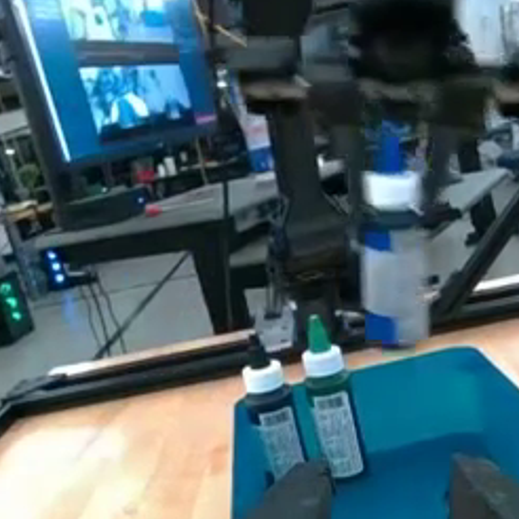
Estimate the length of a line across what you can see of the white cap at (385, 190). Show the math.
Real size ≈ 2.9 cm
Opposite edges: (363, 190), (418, 190)
Size in the image = 418 - 363 = 55 px
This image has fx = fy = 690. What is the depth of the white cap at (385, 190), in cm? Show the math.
Depth = focal length · real size / size in the image = 690 · 2.9 / 55 = 36.4 cm
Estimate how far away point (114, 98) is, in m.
1.309
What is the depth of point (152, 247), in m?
1.176
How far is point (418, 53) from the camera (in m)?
0.343
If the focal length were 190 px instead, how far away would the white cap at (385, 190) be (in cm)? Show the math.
Depth = focal length · real size / size in the image = 190 · 2.9 / 55 = 10.0 cm
